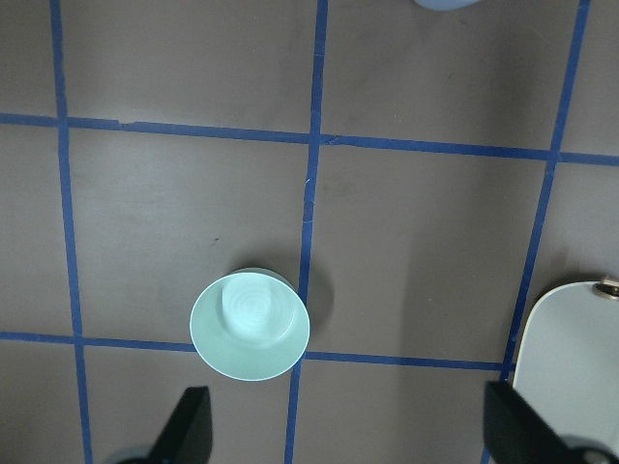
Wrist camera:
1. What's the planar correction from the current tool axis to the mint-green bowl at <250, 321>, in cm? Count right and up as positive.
[-8.1, -7.1]
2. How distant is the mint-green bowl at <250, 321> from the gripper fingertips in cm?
33.7
